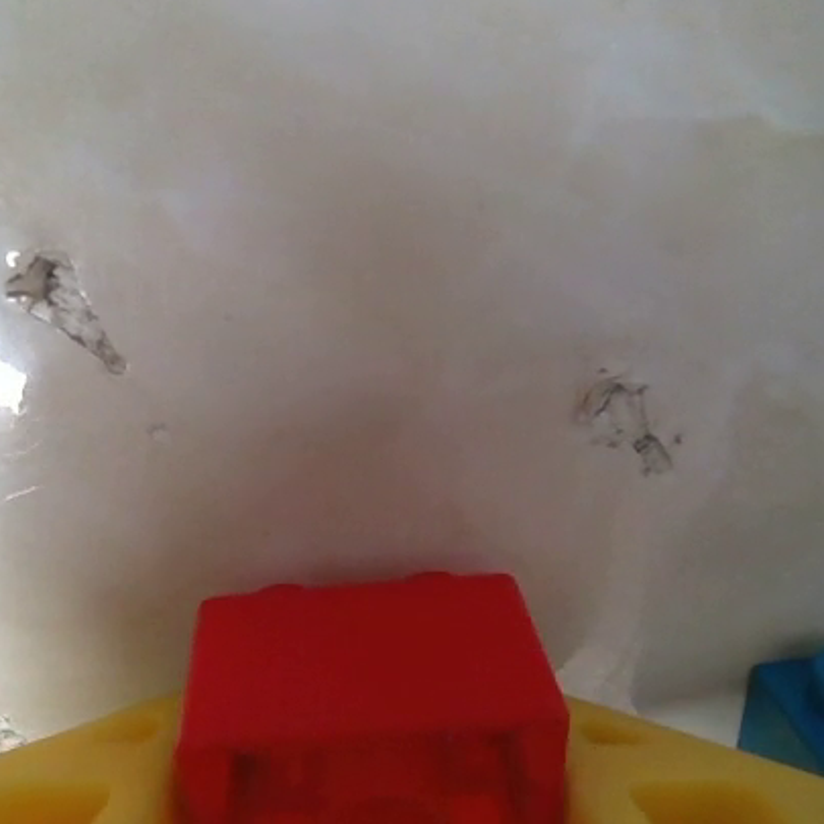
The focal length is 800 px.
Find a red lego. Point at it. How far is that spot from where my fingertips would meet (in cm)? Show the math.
Where the fingertips would meet: at (374, 732), depth ≈ 9.3 cm
Red lego: at (371, 757), depth ≈ 6.9 cm
Forward = object depth − fingertip depth = 6.9 − 9.3 = -2.4 cm
Right of the fingertips ≈ 0.0 cm
Down from the fingertips ≈ -0.7 cm
Straight-line distance = √(forward² + right² + down²) = √((-2.4)² + 0.0² + (-0.7)²) = 2.5 cm
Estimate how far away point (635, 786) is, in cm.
6.8
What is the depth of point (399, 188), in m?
0.068
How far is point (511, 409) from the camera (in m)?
0.078
